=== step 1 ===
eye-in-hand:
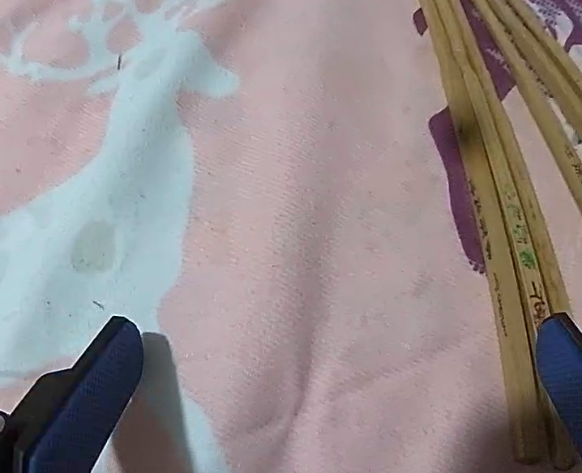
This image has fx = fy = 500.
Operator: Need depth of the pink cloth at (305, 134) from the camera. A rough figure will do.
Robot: about 15 cm
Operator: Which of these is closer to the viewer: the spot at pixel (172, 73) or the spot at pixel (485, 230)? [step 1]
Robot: the spot at pixel (485, 230)
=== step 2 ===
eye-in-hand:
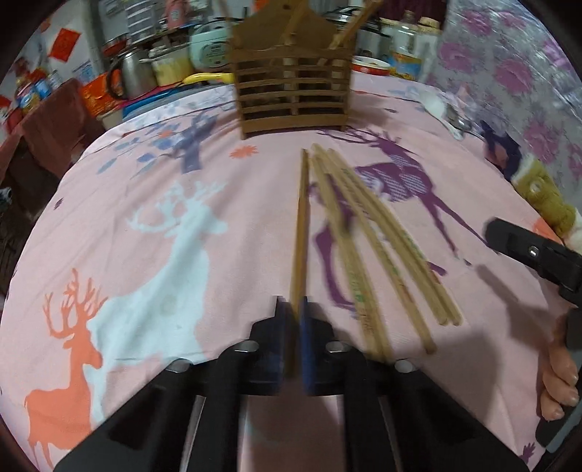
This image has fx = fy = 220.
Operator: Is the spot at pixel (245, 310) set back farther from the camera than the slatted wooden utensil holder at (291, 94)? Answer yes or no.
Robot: no
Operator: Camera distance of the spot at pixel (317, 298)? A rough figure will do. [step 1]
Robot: about 13 cm
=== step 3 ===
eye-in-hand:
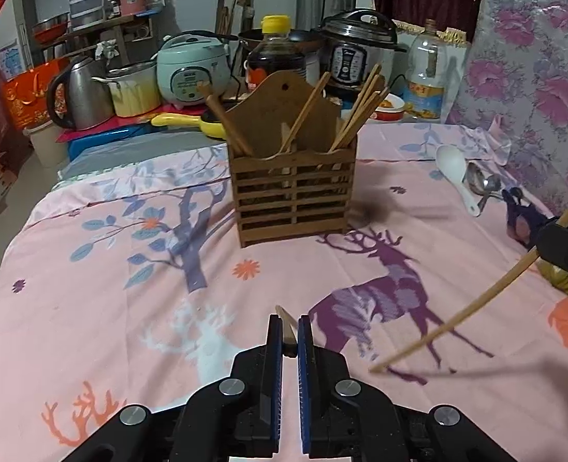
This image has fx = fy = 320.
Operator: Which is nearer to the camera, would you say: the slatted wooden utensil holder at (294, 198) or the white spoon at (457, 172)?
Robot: the slatted wooden utensil holder
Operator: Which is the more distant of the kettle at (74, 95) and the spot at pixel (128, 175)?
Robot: the kettle at (74, 95)
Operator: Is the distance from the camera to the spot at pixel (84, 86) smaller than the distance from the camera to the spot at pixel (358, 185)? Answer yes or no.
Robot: no
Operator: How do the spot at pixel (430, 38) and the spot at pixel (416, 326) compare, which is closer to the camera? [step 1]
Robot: the spot at pixel (416, 326)
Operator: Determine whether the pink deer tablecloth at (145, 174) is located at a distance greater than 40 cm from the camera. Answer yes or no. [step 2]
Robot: no
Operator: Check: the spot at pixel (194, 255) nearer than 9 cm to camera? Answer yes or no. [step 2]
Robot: no
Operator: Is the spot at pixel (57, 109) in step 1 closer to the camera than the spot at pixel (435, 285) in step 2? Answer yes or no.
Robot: no
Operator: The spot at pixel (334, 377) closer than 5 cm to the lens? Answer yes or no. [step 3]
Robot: no
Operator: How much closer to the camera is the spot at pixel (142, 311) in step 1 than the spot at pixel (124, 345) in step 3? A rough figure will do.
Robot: 15 cm
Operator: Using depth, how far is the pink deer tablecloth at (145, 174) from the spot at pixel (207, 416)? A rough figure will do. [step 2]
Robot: about 26 cm
